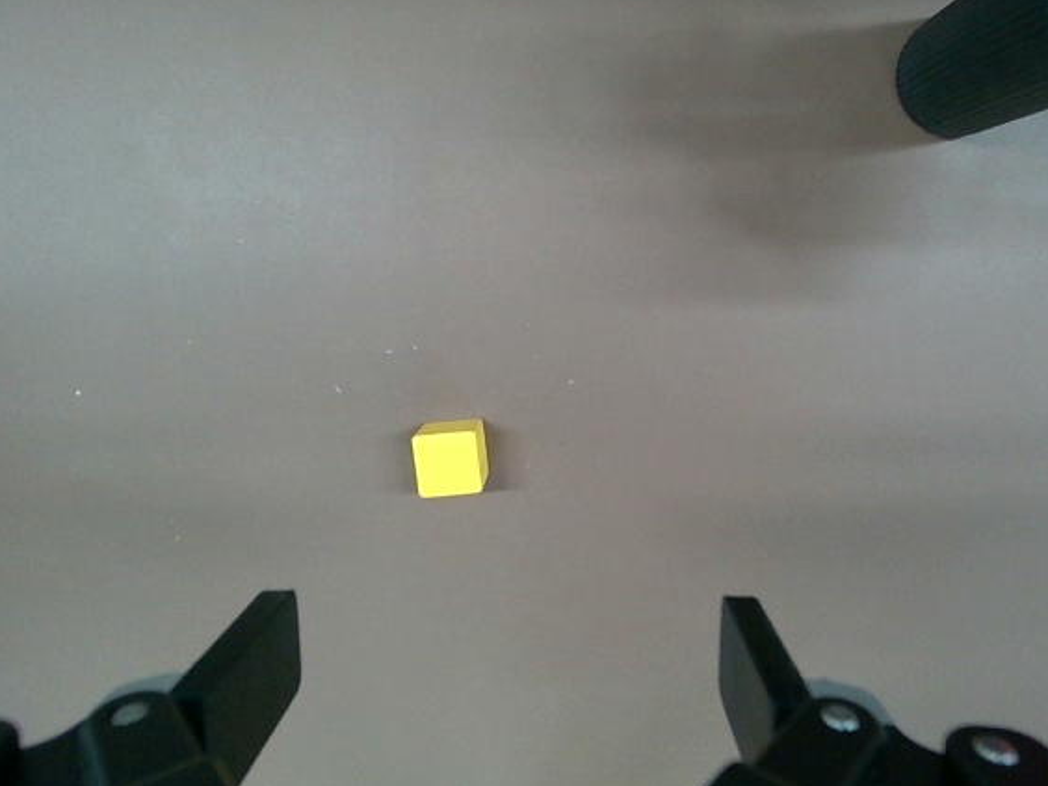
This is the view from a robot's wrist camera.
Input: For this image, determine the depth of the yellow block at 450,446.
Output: 21.7 inches
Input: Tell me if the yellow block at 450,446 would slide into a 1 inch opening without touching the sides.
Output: No
